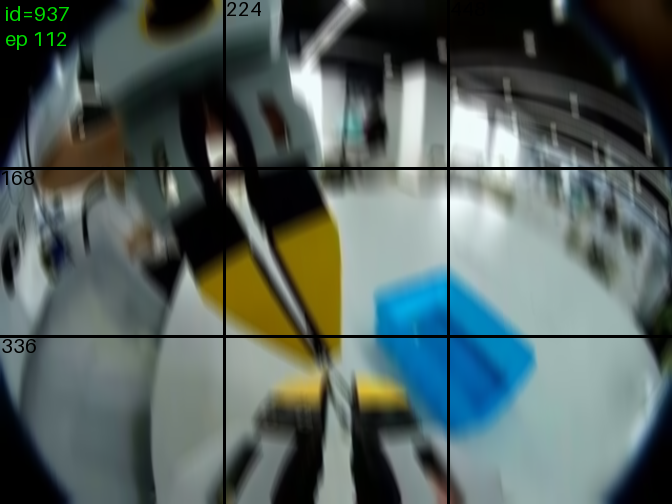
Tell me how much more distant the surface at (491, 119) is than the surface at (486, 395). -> By about 280.7 cm.
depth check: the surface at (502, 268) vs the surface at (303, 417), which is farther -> I think the surface at (502, 268).
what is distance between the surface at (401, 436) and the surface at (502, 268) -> 49.1 cm or so.
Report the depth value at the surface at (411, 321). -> It's 27.9 cm away.
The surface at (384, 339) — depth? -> Roughly 24.4 cm from the viewpoint.
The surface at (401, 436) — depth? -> Estimated at 5.4 cm.
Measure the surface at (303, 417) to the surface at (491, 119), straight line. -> The distance is about 529.8 cm.
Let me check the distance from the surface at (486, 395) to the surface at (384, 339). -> Around 14.9 cm, point to point.
